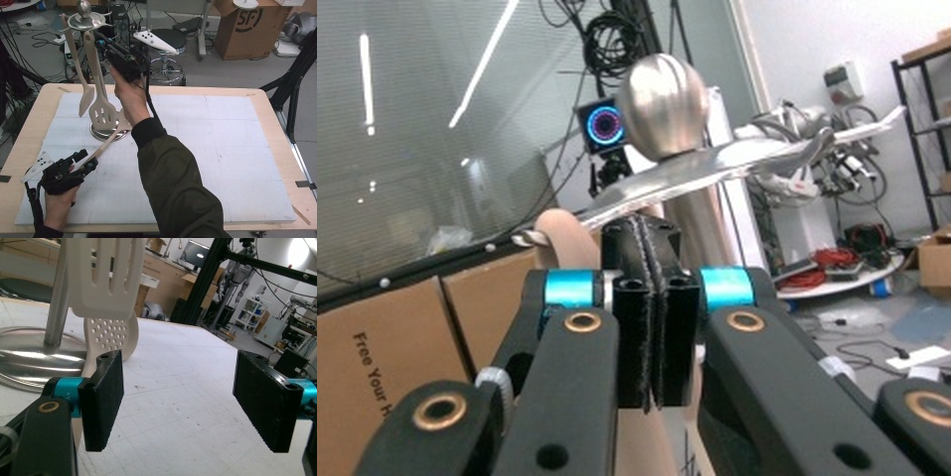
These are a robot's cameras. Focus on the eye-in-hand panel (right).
Query: Could you tell me whether the knob at [662, 94] would fit into a gap 10 millimeters wide? True or false?
Result: False.
Query: Find the distance between the knob at [662, 94] and the camera. (Unit: millimetres)
Result: 144 millimeters.
